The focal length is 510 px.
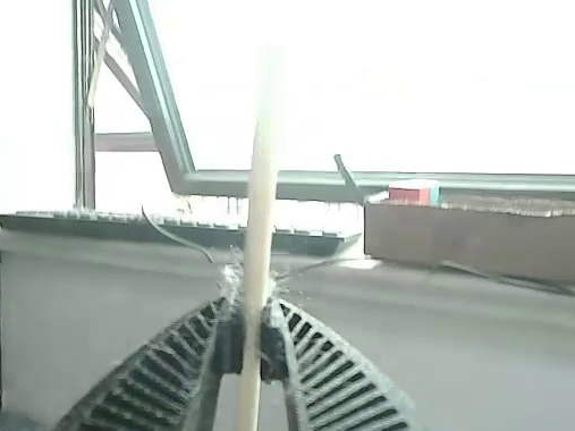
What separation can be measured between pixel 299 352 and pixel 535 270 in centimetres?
33.6

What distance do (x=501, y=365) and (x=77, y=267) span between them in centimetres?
49.7

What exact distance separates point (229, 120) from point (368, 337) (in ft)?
1.877

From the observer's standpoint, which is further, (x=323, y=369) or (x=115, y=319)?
(x=115, y=319)

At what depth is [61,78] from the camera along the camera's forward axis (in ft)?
2.562

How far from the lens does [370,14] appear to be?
74.6 centimetres

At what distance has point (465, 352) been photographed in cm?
44.0

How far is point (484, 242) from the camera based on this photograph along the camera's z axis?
0.403m

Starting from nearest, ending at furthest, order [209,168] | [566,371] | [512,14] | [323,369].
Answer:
1. [323,369]
2. [566,371]
3. [512,14]
4. [209,168]

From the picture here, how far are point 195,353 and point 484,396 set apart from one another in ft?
1.319

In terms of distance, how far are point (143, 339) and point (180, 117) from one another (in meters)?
0.505

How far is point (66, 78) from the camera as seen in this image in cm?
78.7

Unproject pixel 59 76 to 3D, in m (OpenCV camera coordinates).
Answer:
(-0.347, -0.211, 0.777)

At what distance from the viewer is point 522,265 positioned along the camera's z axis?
39.3cm

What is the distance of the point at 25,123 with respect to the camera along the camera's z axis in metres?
0.737

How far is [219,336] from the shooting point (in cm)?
11.4

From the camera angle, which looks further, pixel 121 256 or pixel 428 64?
pixel 428 64

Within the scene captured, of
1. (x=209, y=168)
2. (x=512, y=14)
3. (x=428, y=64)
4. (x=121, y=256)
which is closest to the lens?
(x=121, y=256)

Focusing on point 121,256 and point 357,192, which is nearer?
point 121,256

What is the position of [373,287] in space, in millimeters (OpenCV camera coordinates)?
(75, 63, 447)

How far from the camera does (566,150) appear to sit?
72.2cm

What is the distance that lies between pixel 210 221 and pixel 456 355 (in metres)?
0.269

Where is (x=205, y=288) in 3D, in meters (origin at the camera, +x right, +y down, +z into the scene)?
(-0.089, 0.079, 0.555)
